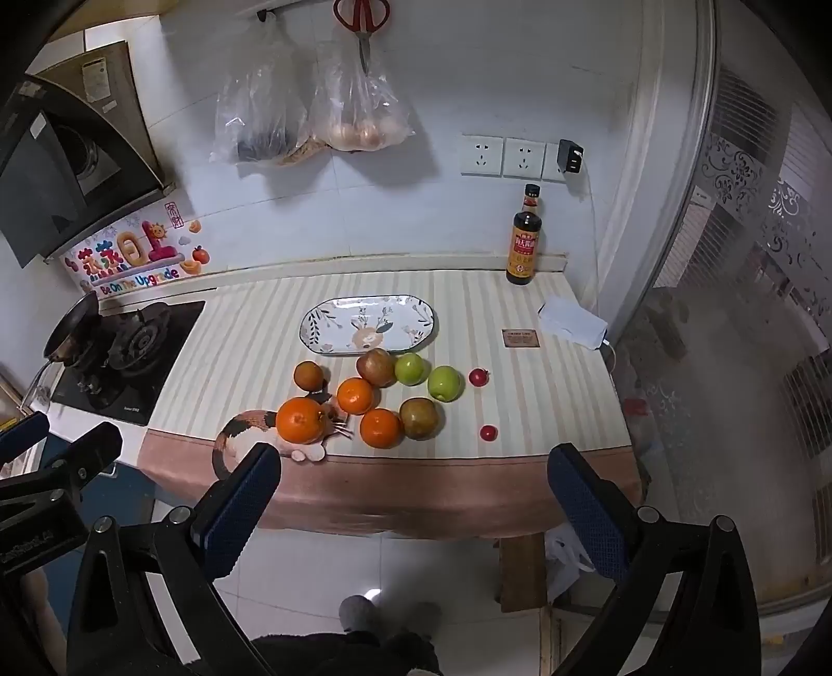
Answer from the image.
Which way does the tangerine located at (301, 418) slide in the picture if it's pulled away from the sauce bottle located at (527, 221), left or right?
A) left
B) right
A)
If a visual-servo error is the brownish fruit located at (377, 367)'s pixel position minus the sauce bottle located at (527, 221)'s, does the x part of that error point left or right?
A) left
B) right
A)
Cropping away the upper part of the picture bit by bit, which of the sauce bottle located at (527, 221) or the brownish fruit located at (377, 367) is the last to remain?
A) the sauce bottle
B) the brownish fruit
B)
